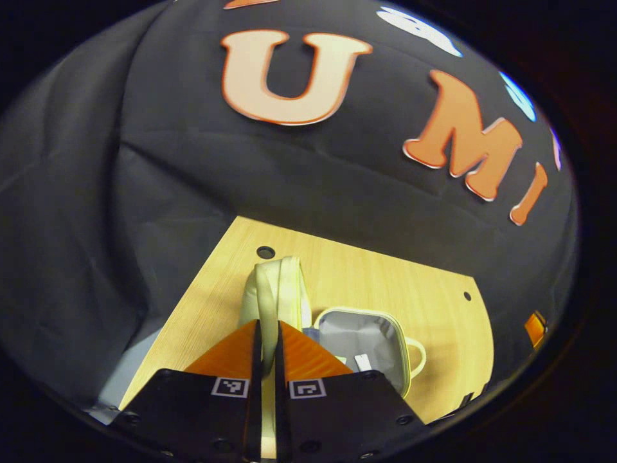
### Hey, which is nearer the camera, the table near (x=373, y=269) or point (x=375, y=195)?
Point (x=375, y=195).

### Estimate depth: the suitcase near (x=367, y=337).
Approximately 43.6 cm.

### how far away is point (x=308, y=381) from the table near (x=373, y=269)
Approximately 64.3 cm.

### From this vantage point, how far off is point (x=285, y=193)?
Approximately 58.3 cm.

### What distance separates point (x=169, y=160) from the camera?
Approximately 48.9 cm.

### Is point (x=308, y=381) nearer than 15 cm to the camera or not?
Yep.

